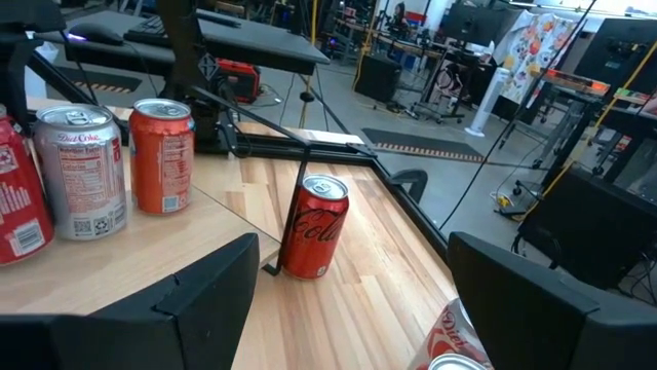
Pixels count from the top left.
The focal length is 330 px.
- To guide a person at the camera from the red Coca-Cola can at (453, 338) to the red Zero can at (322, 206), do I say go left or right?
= left
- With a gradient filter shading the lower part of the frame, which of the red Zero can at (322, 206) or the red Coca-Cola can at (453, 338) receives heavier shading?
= the red Coca-Cola can
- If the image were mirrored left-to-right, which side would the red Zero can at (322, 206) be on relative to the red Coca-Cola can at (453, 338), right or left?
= right
